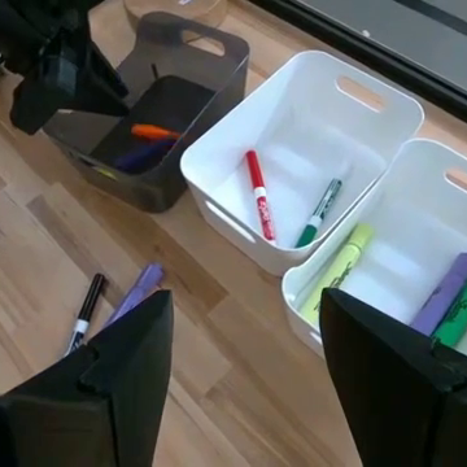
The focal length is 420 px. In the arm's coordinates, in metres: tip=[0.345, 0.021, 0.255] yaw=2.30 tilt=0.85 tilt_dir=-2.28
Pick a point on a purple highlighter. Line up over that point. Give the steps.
Purple highlighter: pixel (446, 291)
Where the gripper would land: (275, 407)
Offset right in the picture ≈ 0.149 m
Offset up in the picture ≈ 0.087 m
Picture right, in the arm's axes = (cos(yaw), sin(yaw)) = (cos(2.30), sin(2.30)) = (-0.666, 0.746)
Picture up, in the arm's axes = (-sin(yaw), cos(yaw)) = (-0.746, -0.666)
Move = offset right * picture right + offset up * picture up = 0.149 * (-0.666, 0.746) + 0.087 * (-0.746, -0.666) = (-0.164, 0.053) m
Goal = tip + move = (0.345, 0.021) + (-0.164, 0.053) = (0.181, 0.074) m
Distance to move = sqrt((-0.164)^2 + 0.053^2) = 0.172 m
Lined up before moving (within 0.02 m)? 0.172 >= 0.02, so no
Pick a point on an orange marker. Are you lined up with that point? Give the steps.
Orange marker: pixel (149, 131)
Where the gripper would land: (275, 407)
Offset right in the picture ≈ -0.119 m
Offset up in the picture ≈ 0.287 m
Picture right, in the arm's axes = (cos(yaw), sin(yaw)) = (cos(2.30), sin(2.30)) = (-0.666, 0.746)
Picture up, in the arm's axes = (-sin(yaw), cos(yaw)) = (-0.746, -0.666)
Move = offset right * picture right + offset up * picture up = -0.119 * (-0.666, 0.746) + 0.287 * (-0.746, -0.666) = (-0.135, -0.280) m
Goal = tip + move = (0.345, 0.021) + (-0.135, -0.280) = (0.210, -0.259) m
Distance to move = sqrt((-0.135)^2 + (-0.280)^2) = 0.311 m
Lined up (within 0.02 m)? 0.311 >= 0.02, so no
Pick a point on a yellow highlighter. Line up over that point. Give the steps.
Yellow highlighter: pixel (349, 254)
Where the gripper would land: (275, 407)
Offset right in the picture ≈ 0.074 m
Offset up in the picture ≈ 0.125 m
Picture right, in the arm's axes = (cos(yaw), sin(yaw)) = (cos(2.30), sin(2.30)) = (-0.666, 0.746)
Picture up, in the arm's axes = (-sin(yaw), cos(yaw)) = (-0.746, -0.666)
Move = offset right * picture right + offset up * picture up = 0.074 * (-0.666, 0.746) + 0.125 * (-0.746, -0.666) = (-0.143, -0.028) m
Goal = tip + move = (0.345, 0.021) + (-0.143, -0.028) = (0.202, -0.007) m
Distance to move = sqrt((-0.143)^2 + (-0.028)^2) = 0.146 m
Lined up before moving (within 0.02 m)? 0.146 >= 0.02, so no
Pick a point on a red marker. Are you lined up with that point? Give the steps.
Red marker: pixel (260, 190)
Where the gripper would land: (275, 407)
Offset right in the picture ≈ -0.001 m
Offset up in the picture ≈ 0.202 m
Picture right, in the arm's axes = (cos(yaw), sin(yaw)) = (cos(2.30), sin(2.30)) = (-0.666, 0.746)
Picture up, in the arm's axes = (-sin(yaw), cos(yaw)) = (-0.746, -0.666)
Move = offset right * picture right + offset up * picture up = -0.001 * (-0.666, 0.746) + 0.202 * (-0.746, -0.666) = (-0.150, -0.135) m
Goal = tip + move = (0.345, 0.021) + (-0.150, -0.135) = (0.195, -0.114) m
Distance to move = sqrt((-0.150)^2 + (-0.135)^2) = 0.202 m
Lined up (within 0.02 m)? 0.202 >= 0.02, so no
